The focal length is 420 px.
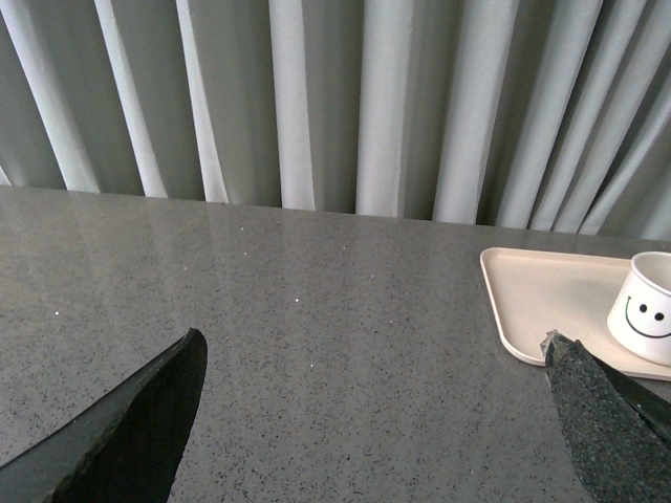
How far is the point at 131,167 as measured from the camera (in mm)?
759

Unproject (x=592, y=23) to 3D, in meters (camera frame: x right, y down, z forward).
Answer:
(0.308, -0.279, 0.493)

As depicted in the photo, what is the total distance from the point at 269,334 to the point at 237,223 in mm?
277

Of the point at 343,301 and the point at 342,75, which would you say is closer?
the point at 343,301

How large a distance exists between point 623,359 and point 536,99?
35.6 cm

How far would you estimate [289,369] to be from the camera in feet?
1.33

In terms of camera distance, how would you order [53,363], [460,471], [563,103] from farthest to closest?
[563,103]
[53,363]
[460,471]

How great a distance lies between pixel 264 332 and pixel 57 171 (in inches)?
23.92

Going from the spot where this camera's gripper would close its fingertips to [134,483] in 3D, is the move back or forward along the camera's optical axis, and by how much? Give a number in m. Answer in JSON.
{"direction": "back", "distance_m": 0.030}

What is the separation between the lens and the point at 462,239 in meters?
0.64

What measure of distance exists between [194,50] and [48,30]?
0.24 metres

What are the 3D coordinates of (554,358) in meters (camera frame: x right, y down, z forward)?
(0.051, 0.023, 0.096)

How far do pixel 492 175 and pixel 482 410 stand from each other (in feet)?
1.39

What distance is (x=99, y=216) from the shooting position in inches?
26.98

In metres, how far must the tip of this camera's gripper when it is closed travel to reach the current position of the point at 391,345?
0.35

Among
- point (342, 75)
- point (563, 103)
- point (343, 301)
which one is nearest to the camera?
point (343, 301)

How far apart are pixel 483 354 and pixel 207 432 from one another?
10.86 inches

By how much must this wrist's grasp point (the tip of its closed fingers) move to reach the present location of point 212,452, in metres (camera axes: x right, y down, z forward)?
(-0.106, 0.133, 0.228)

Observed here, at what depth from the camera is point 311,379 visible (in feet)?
1.30

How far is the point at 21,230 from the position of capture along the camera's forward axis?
64.2cm

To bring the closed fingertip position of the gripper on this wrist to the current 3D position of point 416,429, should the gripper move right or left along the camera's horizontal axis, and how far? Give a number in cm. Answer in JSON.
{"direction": "right", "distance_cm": 6.1}

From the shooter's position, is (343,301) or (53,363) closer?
(53,363)

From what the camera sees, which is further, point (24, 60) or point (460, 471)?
point (24, 60)

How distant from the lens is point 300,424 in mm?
353

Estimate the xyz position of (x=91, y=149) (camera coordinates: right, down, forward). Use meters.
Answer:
(-0.424, -0.191, 0.726)

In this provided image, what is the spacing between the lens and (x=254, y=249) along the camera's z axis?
60.0 cm

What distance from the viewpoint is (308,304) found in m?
0.49
